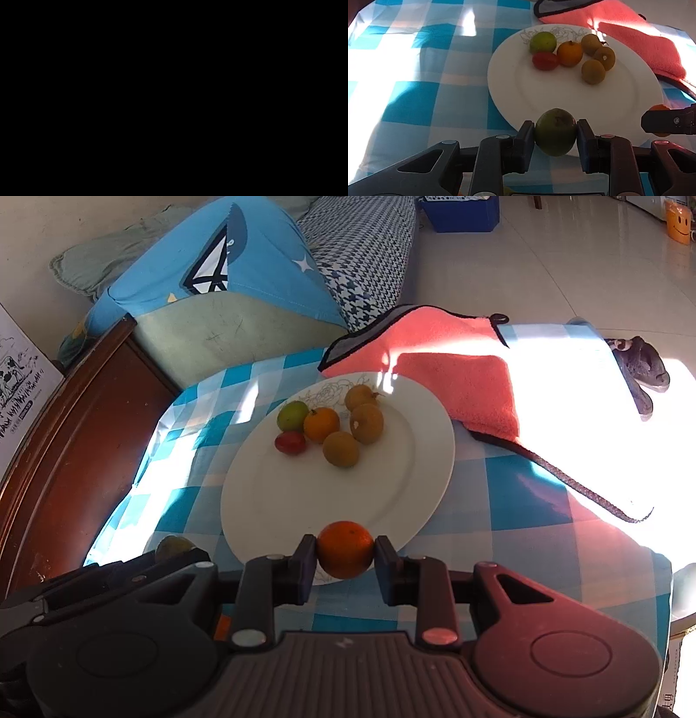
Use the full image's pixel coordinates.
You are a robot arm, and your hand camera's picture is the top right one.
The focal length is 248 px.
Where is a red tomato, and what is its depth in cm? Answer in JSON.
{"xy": [545, 60], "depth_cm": 28.0}
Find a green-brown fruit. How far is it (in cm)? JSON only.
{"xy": [556, 130], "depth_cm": 13.2}
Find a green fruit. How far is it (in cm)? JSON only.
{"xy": [542, 42], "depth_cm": 28.9}
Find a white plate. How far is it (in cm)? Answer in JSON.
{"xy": [523, 89], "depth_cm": 25.9}
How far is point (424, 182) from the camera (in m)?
0.062
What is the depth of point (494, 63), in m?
0.266
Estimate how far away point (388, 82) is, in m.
0.232
